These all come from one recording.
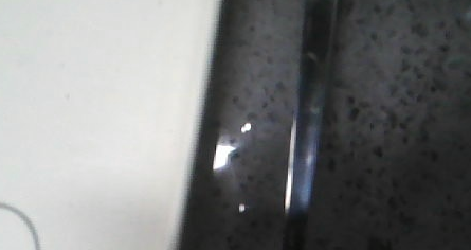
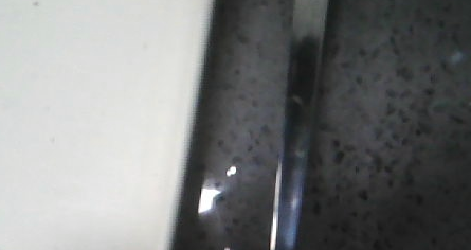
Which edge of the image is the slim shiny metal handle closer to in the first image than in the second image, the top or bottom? top
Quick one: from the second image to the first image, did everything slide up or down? up
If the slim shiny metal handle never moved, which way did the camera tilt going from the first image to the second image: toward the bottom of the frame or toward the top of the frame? toward the top of the frame
